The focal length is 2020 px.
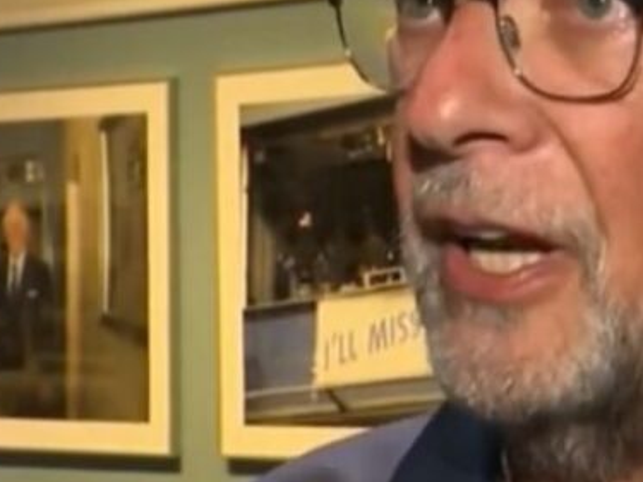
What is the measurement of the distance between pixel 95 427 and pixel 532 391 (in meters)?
1.30

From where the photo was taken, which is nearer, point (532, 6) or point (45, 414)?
point (532, 6)

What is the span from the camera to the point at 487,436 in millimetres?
1021

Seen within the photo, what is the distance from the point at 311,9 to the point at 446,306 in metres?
1.11

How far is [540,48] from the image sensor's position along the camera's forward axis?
0.85 meters

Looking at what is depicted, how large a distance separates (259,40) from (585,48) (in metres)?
1.18

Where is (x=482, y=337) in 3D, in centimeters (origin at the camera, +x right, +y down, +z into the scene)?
(7, 4, 88)

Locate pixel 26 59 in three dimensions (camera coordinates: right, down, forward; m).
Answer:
(-0.32, -0.20, 2.18)

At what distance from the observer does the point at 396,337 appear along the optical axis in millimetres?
1913

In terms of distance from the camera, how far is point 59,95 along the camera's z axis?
2.14 m

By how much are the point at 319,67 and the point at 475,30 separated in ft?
3.61

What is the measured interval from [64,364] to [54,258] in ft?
0.37

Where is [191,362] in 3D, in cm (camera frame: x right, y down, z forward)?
(-13, 12, 207)

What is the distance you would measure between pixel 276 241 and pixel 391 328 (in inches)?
6.1

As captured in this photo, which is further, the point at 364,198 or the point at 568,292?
the point at 364,198

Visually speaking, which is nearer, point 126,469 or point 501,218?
point 501,218

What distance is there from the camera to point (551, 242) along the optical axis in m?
0.86

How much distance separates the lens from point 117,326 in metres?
2.10

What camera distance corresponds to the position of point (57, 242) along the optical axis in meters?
2.15

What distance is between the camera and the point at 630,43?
2.76 feet

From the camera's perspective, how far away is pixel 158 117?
6.76 feet
